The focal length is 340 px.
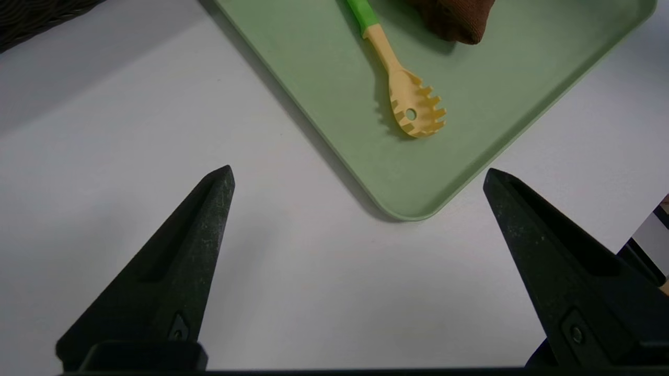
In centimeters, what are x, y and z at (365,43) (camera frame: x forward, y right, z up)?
(27.8, 2.6, 12.1)

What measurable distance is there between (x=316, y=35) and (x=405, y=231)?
6.76 inches

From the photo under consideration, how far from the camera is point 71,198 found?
221 mm

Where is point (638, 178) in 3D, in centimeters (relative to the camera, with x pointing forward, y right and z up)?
(31.3, 28.7, 1.1)

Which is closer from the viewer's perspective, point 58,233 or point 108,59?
point 58,233

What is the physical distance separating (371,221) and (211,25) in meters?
0.19

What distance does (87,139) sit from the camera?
0.748 ft

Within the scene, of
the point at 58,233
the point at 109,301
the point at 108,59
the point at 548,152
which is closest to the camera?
the point at 109,301

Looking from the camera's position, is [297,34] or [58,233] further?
[297,34]

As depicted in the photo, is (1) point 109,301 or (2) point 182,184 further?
(2) point 182,184

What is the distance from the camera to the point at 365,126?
26.6 centimetres

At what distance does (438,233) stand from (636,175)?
21.3 centimetres

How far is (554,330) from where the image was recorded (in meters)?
0.09

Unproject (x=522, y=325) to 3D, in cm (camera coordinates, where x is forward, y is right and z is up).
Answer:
(26.8, 15.1, -10.9)

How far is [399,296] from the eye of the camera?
9.94 inches

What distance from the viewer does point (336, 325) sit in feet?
0.79

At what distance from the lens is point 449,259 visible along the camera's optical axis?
26.5cm

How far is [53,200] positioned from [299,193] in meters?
0.16

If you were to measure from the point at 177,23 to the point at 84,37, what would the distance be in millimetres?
64

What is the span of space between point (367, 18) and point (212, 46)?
12.2 cm

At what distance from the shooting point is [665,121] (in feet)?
1.08

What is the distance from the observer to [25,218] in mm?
214

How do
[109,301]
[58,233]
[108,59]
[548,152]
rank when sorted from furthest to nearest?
[548,152] > [108,59] > [58,233] > [109,301]
